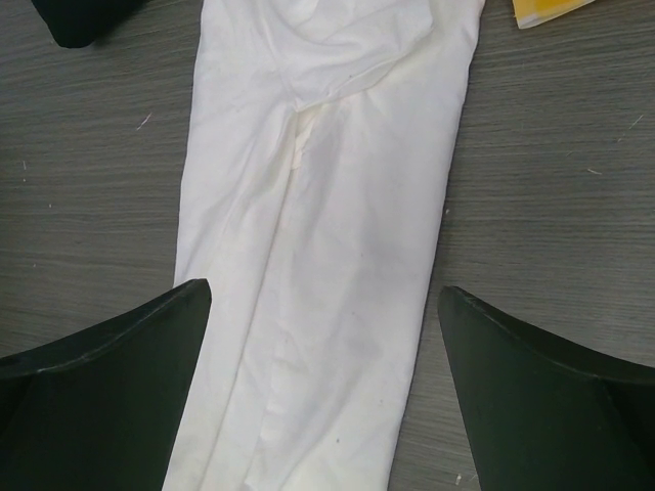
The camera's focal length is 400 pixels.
Q: Compute the depth of pixel (74, 173) in camera coordinates.
A: 43.3 centimetres
Q: distance camera pixel (174, 51)
A: 38.5 centimetres
Q: Please tell me whether pixel (626, 313) or pixel (320, 284) is farther from the camera.
A: pixel (320, 284)
Q: what depth is pixel (391, 64) at
A: 28.8 centimetres
Q: If I'm looking through this camera, how far away is pixel (607, 368)?
A: 7.1 centimetres
